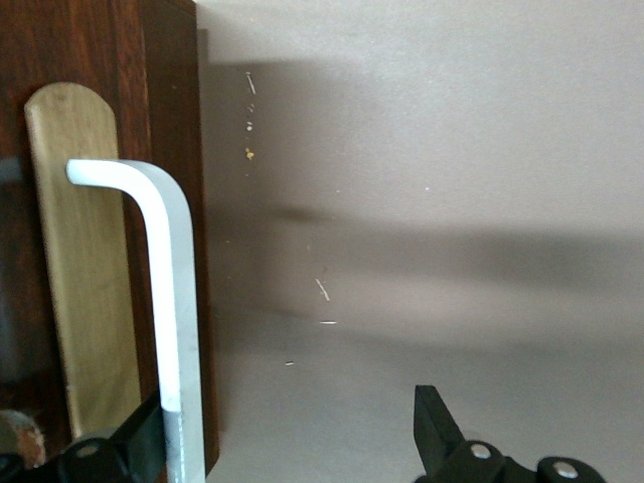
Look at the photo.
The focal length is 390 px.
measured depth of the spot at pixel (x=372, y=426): 275 millimetres
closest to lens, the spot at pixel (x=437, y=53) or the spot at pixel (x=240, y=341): the spot at pixel (x=437, y=53)
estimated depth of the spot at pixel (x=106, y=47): 152 millimetres
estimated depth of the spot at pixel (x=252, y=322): 282 millimetres
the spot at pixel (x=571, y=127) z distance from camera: 199 millimetres
